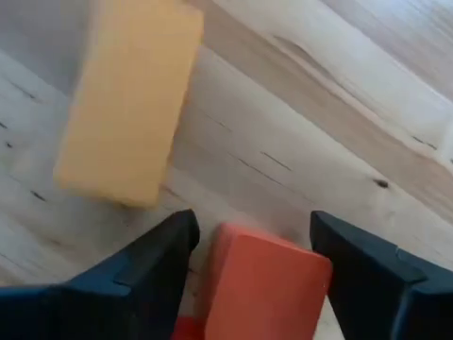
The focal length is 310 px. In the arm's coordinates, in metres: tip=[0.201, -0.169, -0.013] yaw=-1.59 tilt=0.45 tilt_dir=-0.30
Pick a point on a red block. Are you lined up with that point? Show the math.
Red block: at (261, 282)
Going straight down, the gripper lands at: (254, 222)
Error right in the picture ≈ -0.005 m (measured in the arm's xy plane; from this camera angle, the point appears right of the landing spot)
Error up in the picture ≈ -0.013 m
Picture right, in the arm's axes = (cos(yaw), sin(yaw)) = (cos(-1.59), sin(-1.59)) = (-0.019, -1.000)
Picture up, in the arm's axes = (-sin(yaw), cos(yaw)) = (1.000, -0.019)
Move = error right × picture right + error up × picture up = -0.005 × (-0.019, -1.000) + (-0.013) × (1.000, -0.019) = (-0.013, 0.005) m
Goal = tip + move = (0.201, -0.169) + (-0.013, 0.005) = (0.188, -0.164) m
Length of the move = √((-0.013)² + 0.005²) = 0.014 m
Lined up (within 0.02 m)? 0.014 < 0.02, so yes
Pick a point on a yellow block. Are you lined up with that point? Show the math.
Yellow block: at (129, 104)
Going straight down, the gripper lands at: (254, 222)
Error right in the picture ≈ -0.041 m
Error up in the picture ≈ 0.035 m
Picture right, in the arm's axes = (cos(yaw), sin(yaw)) = (cos(-1.59), sin(-1.59)) = (-0.019, -1.000)
Picture up, in the arm's axes = (-sin(yaw), cos(yaw)) = (1.000, -0.019)
Move = error right × picture right + error up × picture up = -0.041 × (-0.019, -1.000) + 0.035 × (1.000, -0.019) = (0.036, 0.040) m
Goal = tip + move = (0.201, -0.169) + (0.036, 0.040) = (0.237, -0.129) m
Length of the move = √(0.036² + 0.040²) = 0.054 m
Lined up (within 0.02 m)? 0.054 ≥ 0.02, so no
